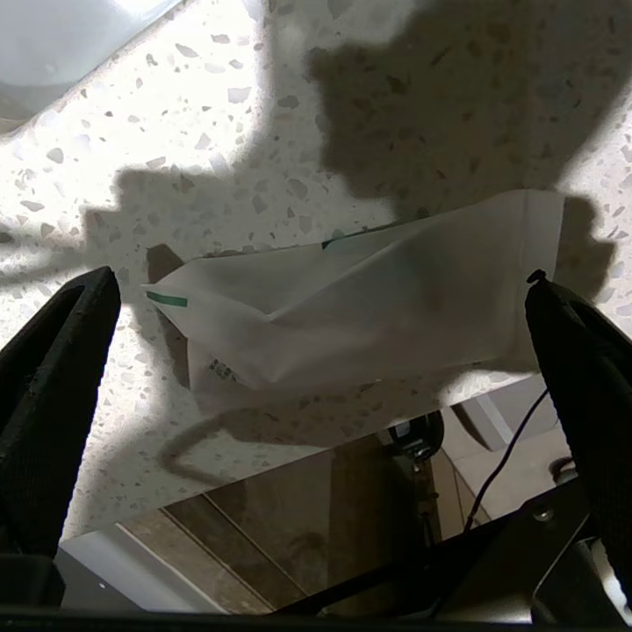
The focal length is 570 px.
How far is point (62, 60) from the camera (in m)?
0.14
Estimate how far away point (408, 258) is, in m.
0.14
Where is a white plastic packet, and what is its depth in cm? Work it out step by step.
Location: (384, 304)
Endpoints: (188, 343), (554, 263)
Size in pixels = √((554 − 188)² + (343 − 263)²) = 375 px
True size ≈ 9.3 cm
Distance from the camera = focal length × true size / size in pixels = 570 × 9.3 / 375 = 14.1 cm
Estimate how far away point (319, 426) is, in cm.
18.1
